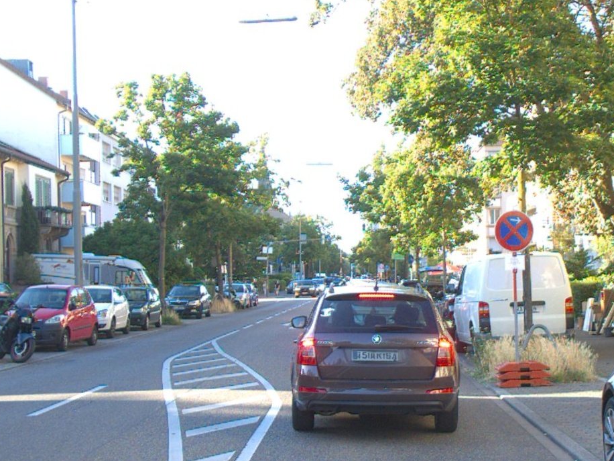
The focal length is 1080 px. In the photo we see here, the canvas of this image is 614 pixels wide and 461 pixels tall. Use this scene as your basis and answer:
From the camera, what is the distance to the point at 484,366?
17.6 meters

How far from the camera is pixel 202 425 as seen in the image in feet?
37.8

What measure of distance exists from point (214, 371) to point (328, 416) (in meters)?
8.24

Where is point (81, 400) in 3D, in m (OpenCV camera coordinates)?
(-3.04, 2.18, 14.77)

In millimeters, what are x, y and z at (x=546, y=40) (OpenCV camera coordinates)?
(3695, -2788, 16625)

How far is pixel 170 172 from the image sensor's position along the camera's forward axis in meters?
44.2

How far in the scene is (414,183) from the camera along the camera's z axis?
36.0 meters

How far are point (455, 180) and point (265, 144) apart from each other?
23535mm

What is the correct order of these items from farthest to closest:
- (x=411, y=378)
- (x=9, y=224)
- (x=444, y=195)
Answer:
(x=9, y=224)
(x=444, y=195)
(x=411, y=378)

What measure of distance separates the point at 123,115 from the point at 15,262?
2137cm

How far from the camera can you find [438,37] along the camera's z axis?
659 inches

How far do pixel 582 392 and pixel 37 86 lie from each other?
2330 inches

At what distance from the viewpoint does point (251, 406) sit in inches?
522

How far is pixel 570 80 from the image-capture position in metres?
16.2

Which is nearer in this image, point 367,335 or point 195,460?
point 195,460

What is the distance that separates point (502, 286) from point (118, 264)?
4146cm

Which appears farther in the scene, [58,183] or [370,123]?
[58,183]

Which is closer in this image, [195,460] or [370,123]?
[195,460]

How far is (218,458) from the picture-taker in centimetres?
943

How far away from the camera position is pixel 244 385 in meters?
16.0

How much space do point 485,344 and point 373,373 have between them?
7.88m

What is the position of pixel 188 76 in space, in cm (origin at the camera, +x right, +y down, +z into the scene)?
(-454, -564, 4251)

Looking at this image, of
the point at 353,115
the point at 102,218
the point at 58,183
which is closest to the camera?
the point at 353,115
